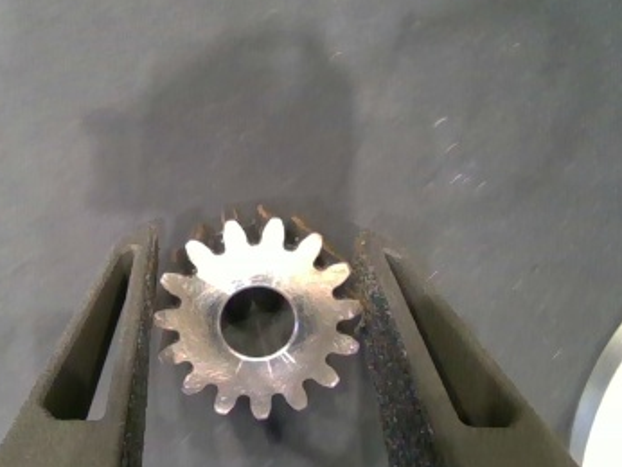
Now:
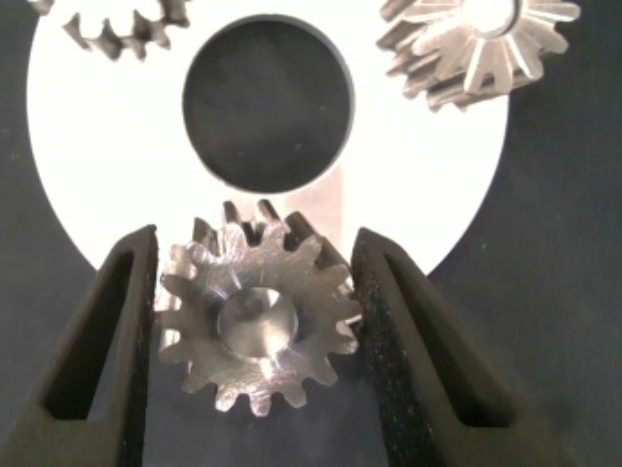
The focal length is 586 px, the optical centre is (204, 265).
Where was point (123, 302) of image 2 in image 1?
on the gripper
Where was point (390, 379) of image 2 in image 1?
on the gripper
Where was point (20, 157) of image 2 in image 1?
[557, 382]
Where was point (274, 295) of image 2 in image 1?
moved
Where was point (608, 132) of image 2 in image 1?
out of view
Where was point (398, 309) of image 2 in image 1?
on the gripper
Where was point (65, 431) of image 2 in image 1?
on the gripper
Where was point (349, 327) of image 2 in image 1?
on the gripper
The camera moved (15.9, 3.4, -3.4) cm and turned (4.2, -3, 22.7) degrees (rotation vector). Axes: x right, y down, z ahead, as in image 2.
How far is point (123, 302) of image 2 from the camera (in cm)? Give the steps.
Match in image 1: it moves with the camera, so can't triangulate
Depth ≈ 10.2 cm
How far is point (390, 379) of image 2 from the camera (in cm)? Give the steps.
Match in image 1: it moves with the camera, so can't triangulate
Depth ≈ 9.8 cm
